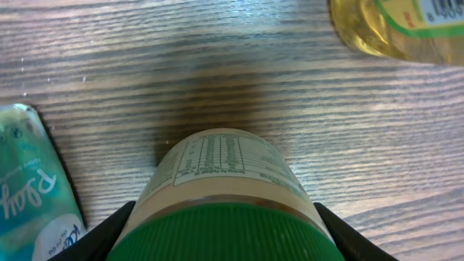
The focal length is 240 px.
Query: Which direction along the image's vertical axis must the gripper shift to point at the green-lidded jar?
Result: up
Query: Check the distance from my fingertips to the green ribbed lid. Measure in cm.
Result: 4.5 cm
